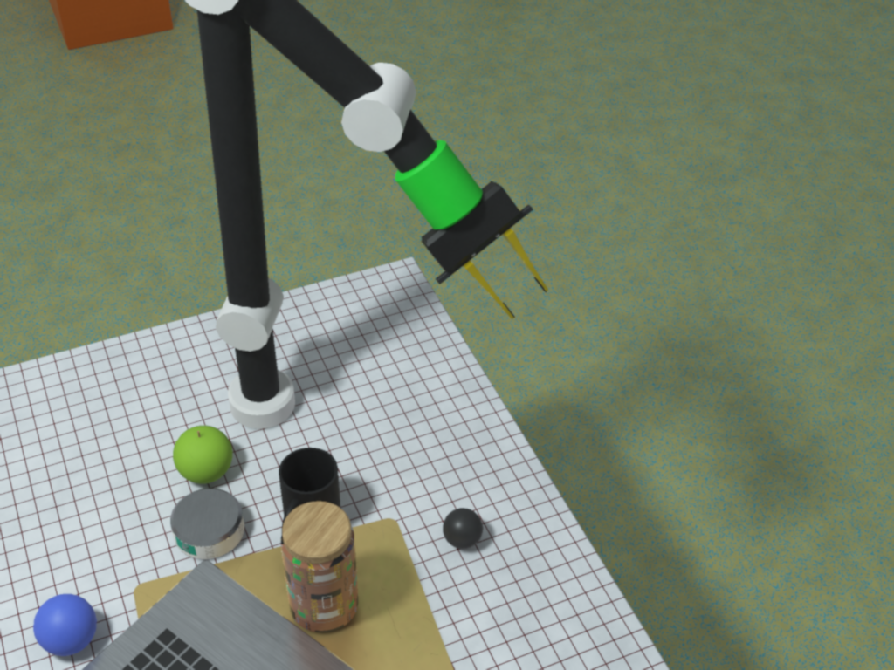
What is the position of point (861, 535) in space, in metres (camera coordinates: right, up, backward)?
(0.841, -0.407, -2.423)

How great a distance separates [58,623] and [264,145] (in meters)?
2.21

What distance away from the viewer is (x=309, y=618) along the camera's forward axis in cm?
132.3

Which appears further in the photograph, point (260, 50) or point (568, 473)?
point (260, 50)

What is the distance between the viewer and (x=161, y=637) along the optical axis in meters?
1.32

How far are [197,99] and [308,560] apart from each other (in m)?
2.48

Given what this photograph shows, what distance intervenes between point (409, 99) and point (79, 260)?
6.288ft

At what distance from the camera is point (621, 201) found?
10.407ft

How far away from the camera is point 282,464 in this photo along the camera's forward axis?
1397mm

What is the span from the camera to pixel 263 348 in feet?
4.86

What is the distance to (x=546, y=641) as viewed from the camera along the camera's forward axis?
4.418 feet

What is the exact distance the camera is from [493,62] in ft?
11.95

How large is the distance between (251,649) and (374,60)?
8.537ft

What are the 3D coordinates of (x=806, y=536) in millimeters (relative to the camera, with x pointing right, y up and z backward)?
(728, -409, -2418)

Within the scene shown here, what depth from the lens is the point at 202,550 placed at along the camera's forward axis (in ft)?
4.58

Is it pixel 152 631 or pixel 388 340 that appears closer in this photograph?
pixel 152 631

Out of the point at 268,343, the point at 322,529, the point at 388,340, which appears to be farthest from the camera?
the point at 388,340
